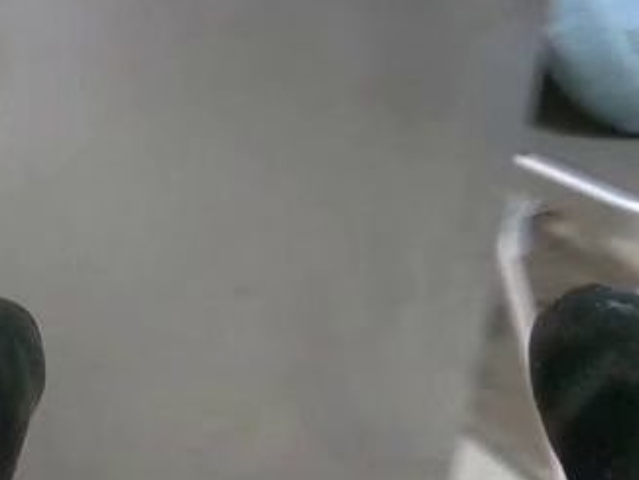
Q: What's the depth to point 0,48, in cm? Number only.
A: 18.1
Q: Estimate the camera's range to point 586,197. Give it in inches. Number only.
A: 34.3
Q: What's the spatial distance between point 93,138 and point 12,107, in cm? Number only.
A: 2.7
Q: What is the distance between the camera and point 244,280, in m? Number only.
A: 0.298
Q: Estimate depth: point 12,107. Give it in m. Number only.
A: 0.190
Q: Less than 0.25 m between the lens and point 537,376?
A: yes
